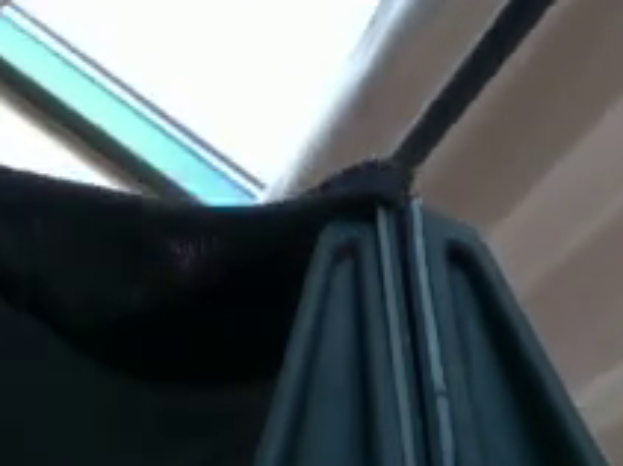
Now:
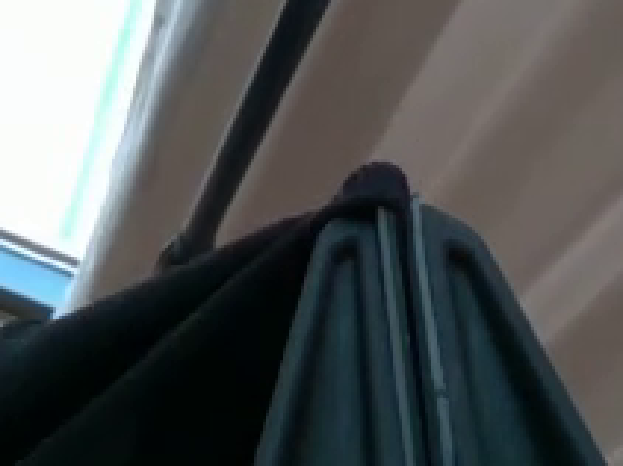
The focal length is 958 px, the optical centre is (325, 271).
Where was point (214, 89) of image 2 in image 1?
[450, 31]
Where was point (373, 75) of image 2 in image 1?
[615, 50]
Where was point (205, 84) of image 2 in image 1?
[443, 23]
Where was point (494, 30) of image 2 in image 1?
out of view
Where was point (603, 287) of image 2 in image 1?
out of view
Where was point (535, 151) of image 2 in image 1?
out of view
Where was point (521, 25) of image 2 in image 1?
out of view
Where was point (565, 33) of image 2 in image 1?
out of view
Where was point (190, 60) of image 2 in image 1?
out of view
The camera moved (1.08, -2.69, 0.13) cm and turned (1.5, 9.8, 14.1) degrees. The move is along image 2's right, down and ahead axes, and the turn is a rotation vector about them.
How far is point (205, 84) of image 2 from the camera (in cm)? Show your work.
Same point in image 1: (443, 23)
Lens distortion: small
Corrected for the turn = (443, 23) rotated by (-1.5, -9.8, -14.1) degrees = (220, 49)
Parallax in y = 49 - 84 = -35 px
Pixels from centre = 49 - 271 = -222 px
Depth = (focal length * move down - pixels from centre * move ahead) / parallax = (958 * (-2.69) - (-222) * 0.13) / (-35) = (-2577.02 - (-28.86)) / (-35) = -2548.16 / (-35) = 72.8 cm
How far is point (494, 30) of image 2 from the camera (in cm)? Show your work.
Same point in image 1: out of view, so can't triangulate
Depth ≈ 67.5 cm
